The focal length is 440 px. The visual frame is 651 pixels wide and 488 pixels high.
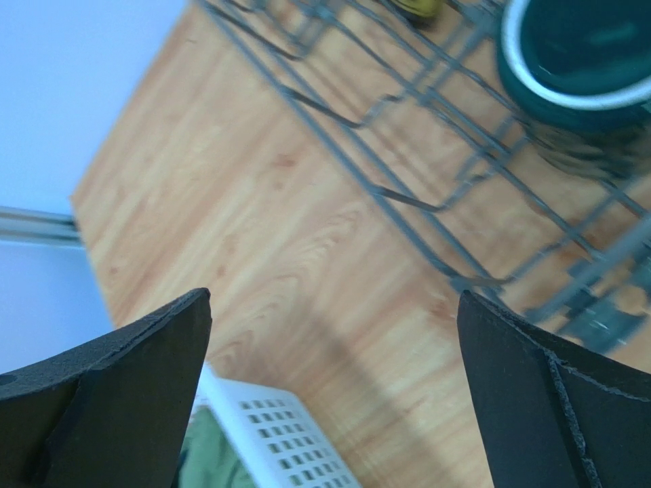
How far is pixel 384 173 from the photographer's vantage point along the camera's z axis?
30.9 cm

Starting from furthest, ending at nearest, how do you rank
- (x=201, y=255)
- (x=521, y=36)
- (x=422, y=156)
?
(x=201, y=255)
(x=422, y=156)
(x=521, y=36)

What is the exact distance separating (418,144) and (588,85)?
0.143 metres

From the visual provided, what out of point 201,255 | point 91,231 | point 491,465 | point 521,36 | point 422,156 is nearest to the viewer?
point 491,465

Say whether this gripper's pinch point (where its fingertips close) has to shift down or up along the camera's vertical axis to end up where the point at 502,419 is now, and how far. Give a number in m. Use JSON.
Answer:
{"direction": "down", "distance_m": 0.023}

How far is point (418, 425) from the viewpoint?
0.279 meters

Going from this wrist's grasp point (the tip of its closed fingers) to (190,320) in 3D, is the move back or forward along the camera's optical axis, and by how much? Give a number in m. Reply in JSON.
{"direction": "back", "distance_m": 0.022}

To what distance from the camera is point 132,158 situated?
503 millimetres

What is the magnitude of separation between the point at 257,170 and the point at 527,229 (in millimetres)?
227

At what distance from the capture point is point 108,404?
0.082 m

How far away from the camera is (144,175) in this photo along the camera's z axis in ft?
1.593

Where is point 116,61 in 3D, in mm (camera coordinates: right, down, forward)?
(-226, -198, 481)

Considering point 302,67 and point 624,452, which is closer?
point 624,452

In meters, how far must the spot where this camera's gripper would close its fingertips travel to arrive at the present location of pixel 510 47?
0.124

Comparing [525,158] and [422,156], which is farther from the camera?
[422,156]

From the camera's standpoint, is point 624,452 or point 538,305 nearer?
point 624,452

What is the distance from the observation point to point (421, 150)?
0.294 metres

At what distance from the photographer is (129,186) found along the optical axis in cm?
50.0

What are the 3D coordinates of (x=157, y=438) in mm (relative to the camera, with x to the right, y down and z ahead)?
(-40, 46, 105)

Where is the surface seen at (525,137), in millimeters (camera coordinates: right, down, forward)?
(117, -62, 255)

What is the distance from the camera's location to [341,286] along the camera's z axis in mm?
323

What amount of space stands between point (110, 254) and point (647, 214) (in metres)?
0.508

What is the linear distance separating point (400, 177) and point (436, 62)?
8.0 cm

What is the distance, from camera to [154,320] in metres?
0.111

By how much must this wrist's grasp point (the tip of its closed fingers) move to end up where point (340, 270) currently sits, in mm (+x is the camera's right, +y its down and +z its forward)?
(8, -1, 176)

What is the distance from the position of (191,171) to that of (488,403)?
0.384m

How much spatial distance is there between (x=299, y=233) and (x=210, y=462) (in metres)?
0.175
